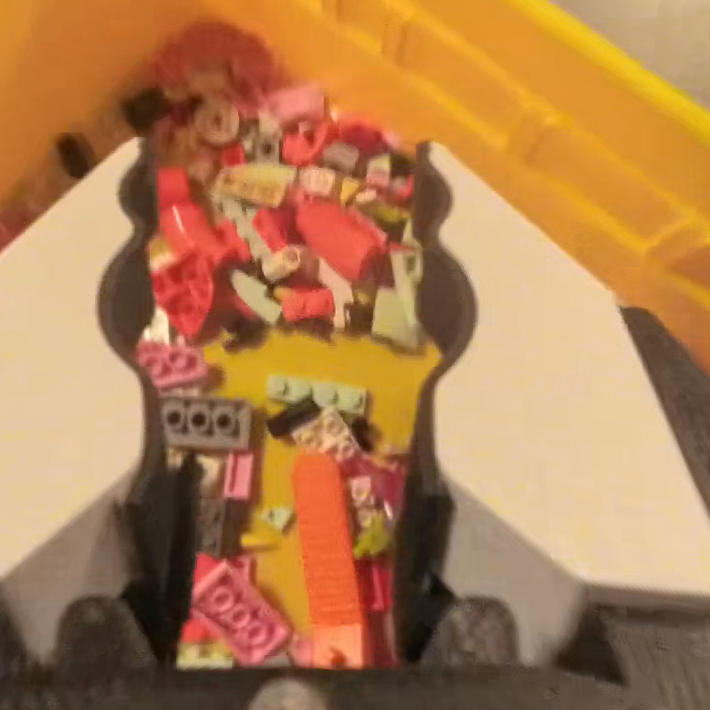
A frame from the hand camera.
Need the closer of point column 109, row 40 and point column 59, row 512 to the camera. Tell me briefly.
Pretty sure it's point column 59, row 512.
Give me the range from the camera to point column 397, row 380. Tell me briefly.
Its depth is about 245mm.
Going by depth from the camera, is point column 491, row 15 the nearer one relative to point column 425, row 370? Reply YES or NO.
YES
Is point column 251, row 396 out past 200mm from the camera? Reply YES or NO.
YES
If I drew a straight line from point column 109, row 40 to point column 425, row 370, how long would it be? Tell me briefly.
roughly 155mm
